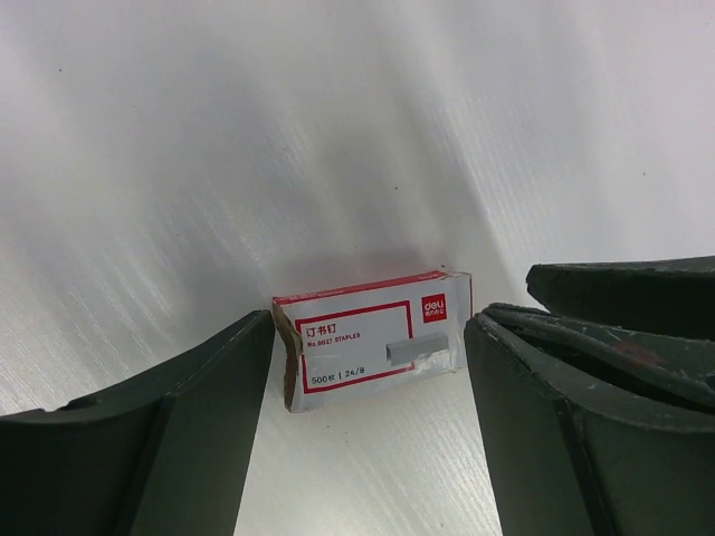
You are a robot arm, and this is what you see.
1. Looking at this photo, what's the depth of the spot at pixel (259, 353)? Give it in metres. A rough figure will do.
~0.14 m
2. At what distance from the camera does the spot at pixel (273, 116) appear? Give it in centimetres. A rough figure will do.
~14 cm
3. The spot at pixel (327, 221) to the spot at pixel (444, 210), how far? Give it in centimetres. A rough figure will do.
~5 cm
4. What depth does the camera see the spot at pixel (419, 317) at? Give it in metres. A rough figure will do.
~0.16 m
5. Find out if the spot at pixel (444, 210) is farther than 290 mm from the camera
No
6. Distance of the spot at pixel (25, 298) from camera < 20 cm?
Yes
